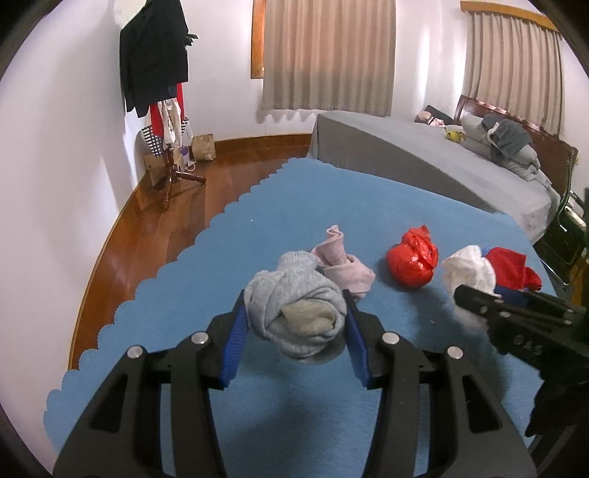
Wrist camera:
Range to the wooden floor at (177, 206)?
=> The range from the camera to the wooden floor at (177, 206) is 138.4 centimeters.
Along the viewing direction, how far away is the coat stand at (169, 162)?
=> In this image, the depth of the coat stand at (169, 162) is roughly 134.9 centimeters.
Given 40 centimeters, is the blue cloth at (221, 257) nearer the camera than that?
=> Yes
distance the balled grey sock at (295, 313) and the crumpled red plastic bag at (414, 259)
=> The actual distance between the balled grey sock at (295, 313) and the crumpled red plastic bag at (414, 259) is close to 16.8 centimeters.
